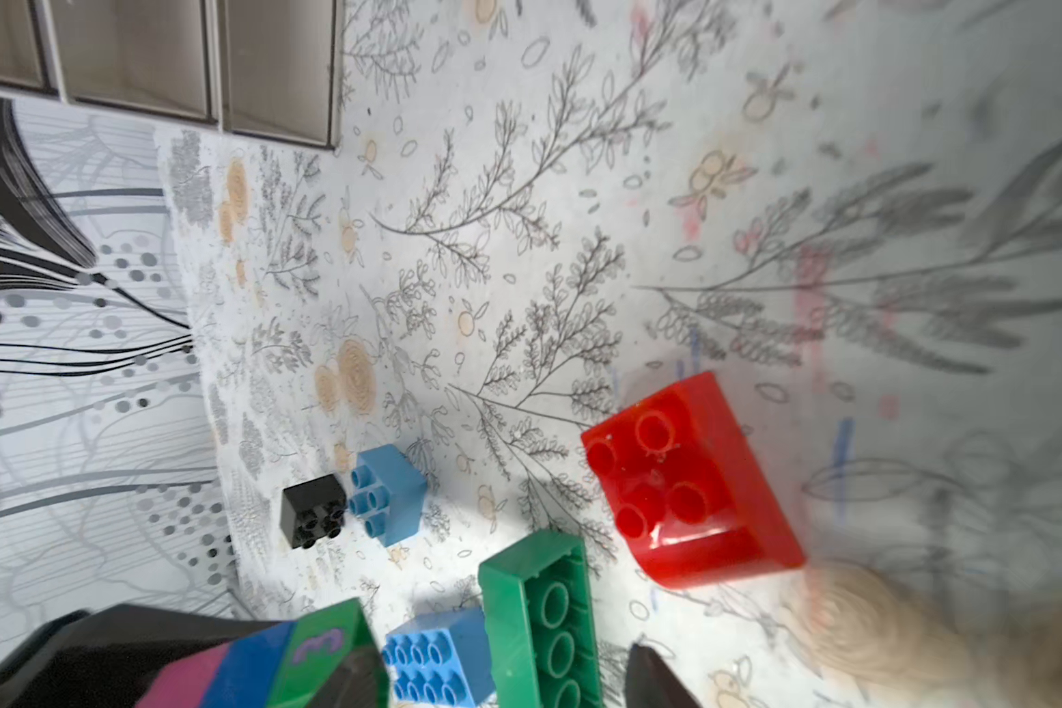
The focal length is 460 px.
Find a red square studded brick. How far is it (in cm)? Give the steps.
Position in the image: (688, 482)
Edge pixels: (620, 535), (758, 464)
Apparent span = sqrt((758 - 620)**2 + (535 - 464)**2) = 155 px
Actual span ~ 3.5 cm
Distance = focal length * actual span / apparent span = 460 * 3.5 / 155 = 10.4 cm
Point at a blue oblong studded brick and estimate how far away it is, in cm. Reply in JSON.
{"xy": [440, 656], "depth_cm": 19.0}
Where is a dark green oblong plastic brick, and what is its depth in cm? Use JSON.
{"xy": [541, 640], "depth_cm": 14.3}
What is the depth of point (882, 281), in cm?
8.9
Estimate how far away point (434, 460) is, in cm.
21.0
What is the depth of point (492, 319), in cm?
16.7
